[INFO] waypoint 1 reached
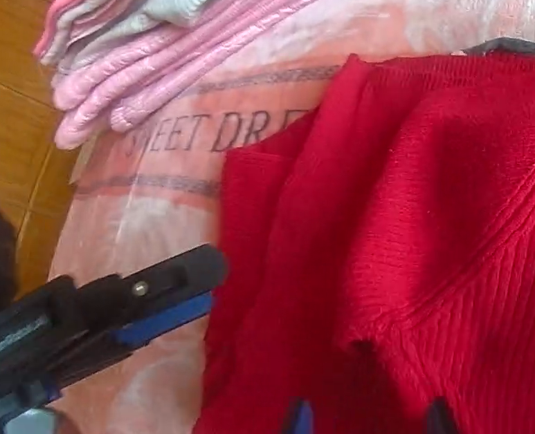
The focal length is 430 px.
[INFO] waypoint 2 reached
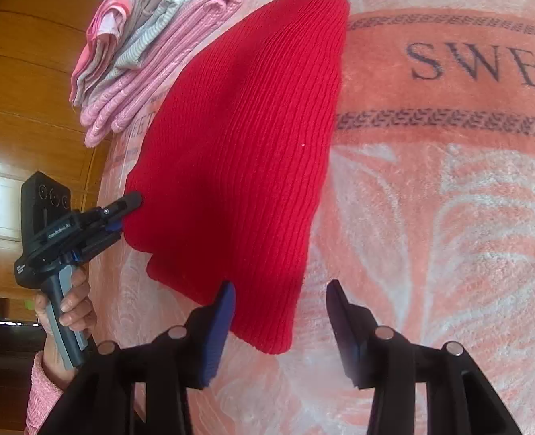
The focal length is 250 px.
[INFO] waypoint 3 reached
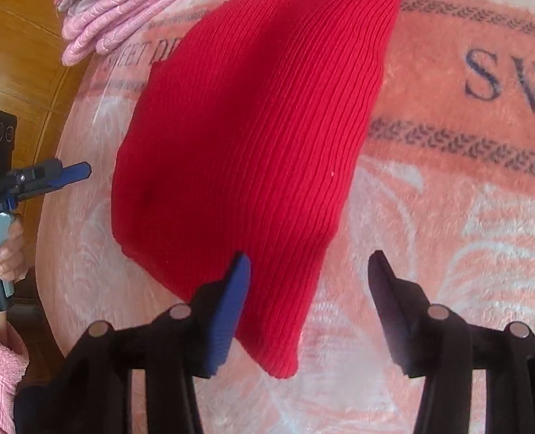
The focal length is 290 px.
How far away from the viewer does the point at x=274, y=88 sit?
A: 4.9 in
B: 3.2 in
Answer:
A
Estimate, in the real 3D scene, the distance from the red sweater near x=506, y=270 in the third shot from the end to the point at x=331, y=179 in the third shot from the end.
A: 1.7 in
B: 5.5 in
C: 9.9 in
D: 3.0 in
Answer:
B
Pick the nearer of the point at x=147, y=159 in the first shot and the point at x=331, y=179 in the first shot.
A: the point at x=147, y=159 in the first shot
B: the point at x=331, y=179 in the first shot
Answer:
B
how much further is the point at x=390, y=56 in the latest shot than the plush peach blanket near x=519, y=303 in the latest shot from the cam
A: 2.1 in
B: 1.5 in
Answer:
A
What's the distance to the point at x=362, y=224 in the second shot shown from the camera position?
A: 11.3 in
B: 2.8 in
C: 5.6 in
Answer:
C
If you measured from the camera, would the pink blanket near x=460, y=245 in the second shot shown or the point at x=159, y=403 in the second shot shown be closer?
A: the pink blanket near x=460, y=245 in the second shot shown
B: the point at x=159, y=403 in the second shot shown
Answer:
B
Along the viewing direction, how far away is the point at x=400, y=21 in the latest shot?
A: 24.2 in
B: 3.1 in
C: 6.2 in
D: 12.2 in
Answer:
C
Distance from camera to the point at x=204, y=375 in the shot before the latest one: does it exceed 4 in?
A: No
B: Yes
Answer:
A
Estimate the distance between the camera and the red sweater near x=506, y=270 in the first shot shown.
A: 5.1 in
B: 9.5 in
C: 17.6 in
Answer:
A
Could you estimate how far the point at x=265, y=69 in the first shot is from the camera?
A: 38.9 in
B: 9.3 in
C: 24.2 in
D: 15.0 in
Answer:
D
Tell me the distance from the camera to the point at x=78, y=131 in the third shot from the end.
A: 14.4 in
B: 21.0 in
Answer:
B
